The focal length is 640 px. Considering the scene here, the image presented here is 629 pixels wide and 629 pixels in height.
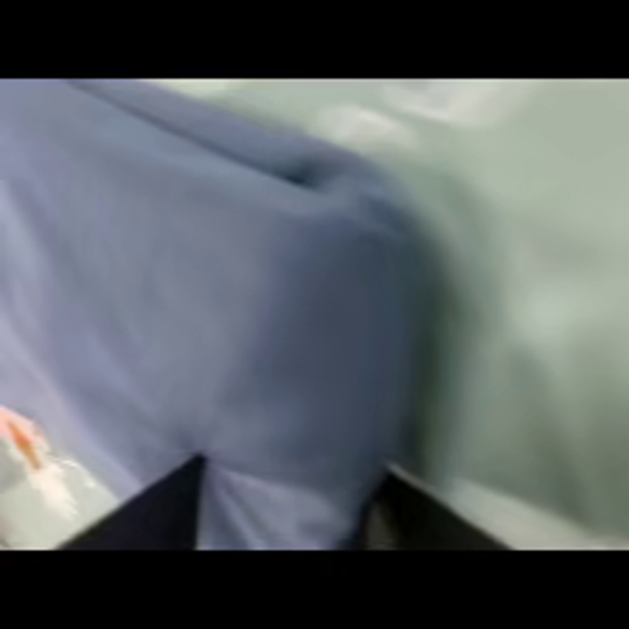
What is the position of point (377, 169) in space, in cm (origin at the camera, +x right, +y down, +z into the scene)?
(2.0, -3.5, 12.5)

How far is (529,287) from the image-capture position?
0.117 m

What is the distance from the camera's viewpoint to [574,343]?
4.55 inches

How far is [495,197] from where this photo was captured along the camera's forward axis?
0.373ft

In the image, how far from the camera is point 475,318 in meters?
0.130

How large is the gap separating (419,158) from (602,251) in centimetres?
3.7

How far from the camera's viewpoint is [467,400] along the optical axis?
14.2cm

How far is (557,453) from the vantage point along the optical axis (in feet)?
0.426

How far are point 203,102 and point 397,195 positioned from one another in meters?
0.065

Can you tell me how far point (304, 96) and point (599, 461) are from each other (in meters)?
0.094

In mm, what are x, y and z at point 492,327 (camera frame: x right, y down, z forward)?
(44, -4, 128)

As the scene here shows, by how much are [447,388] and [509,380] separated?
17 mm

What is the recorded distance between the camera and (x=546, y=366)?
0.400ft

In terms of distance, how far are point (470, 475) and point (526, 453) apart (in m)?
0.020

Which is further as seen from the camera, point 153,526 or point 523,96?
point 153,526

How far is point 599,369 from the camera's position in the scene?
0.375 feet

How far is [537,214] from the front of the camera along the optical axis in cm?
10.9

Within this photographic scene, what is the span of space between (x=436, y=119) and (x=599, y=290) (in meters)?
0.041

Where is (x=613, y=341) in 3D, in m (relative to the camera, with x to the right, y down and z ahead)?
(0.058, -0.001, 0.110)
